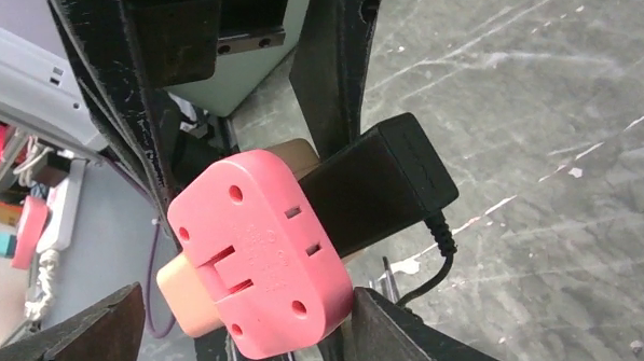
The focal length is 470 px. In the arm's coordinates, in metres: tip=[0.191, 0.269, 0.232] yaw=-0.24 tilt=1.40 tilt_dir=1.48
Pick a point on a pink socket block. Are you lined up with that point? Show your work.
Pink socket block: at (256, 245)
Spot straight below the gripper: (260, 301)
Gap right in the image ≈ 0.008 m
Gap up in the image ≈ 0.013 m
Image right, in the arm's axes = (cos(yaw), sin(yaw)) = (cos(-0.24), sin(-0.24)) = (0.971, -0.238)
Image up, in the arm's axes = (-sin(yaw), cos(yaw)) = (0.238, 0.971)
Move = gap right * image right + gap up * image up = 0.008 * (0.971, -0.238) + 0.013 * (0.238, 0.971) = (0.011, 0.011) m
New position = tip + move = (0.191, 0.269) + (0.011, 0.011) = (0.202, 0.280) m
Length of the move = sqrt(0.011^2 + 0.011^2) = 0.016 m
Lined up (within 0.02 m)? 0.016 < 0.02, so yes
